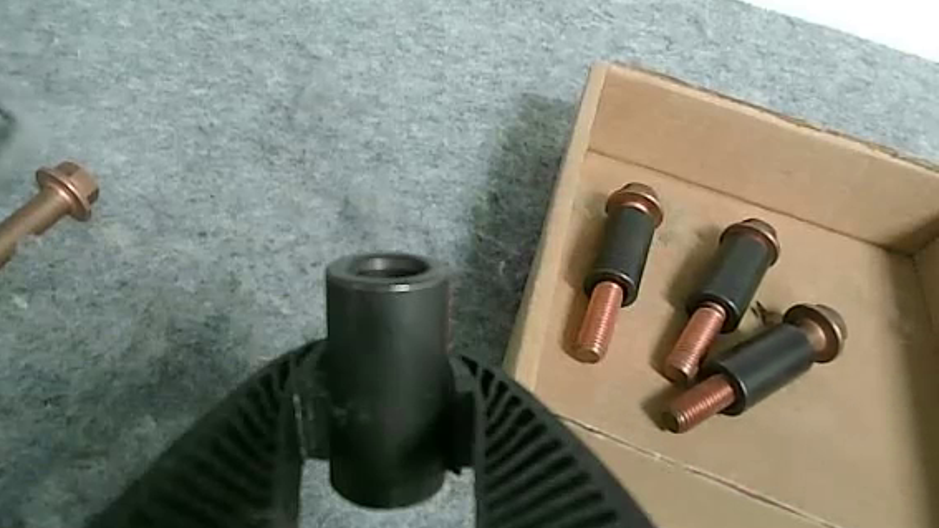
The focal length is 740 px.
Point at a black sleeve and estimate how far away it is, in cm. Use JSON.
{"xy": [385, 321], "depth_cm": 10.7}
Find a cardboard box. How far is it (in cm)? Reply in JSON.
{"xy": [807, 164], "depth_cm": 27.9}
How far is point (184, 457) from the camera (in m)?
0.091
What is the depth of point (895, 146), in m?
0.347
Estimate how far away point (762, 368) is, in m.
0.224
